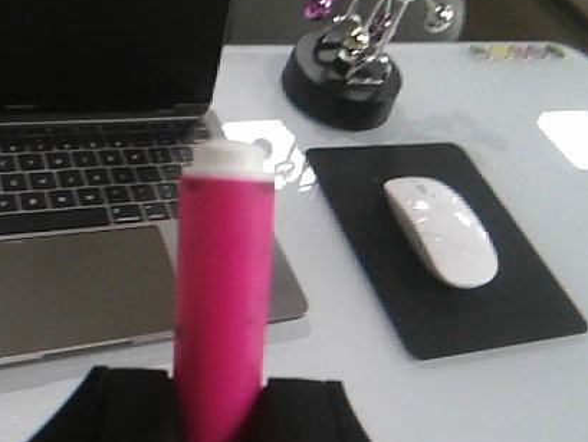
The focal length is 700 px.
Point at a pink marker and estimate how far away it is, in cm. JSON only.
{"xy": [224, 192], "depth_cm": 9.9}
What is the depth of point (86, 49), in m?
0.508
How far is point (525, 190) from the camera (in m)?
0.632
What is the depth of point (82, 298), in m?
0.429
